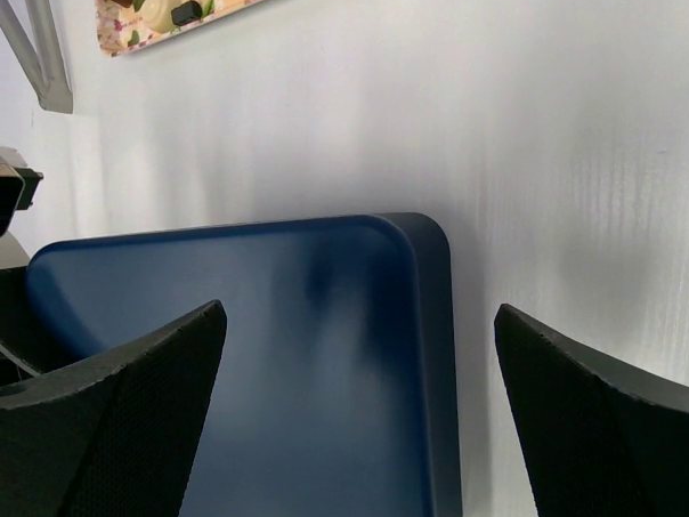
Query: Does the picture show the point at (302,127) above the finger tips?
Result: yes
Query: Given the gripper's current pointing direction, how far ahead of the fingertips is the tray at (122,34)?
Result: approximately 0.311m
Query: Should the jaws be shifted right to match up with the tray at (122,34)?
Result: no
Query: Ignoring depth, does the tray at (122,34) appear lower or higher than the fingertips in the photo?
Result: higher
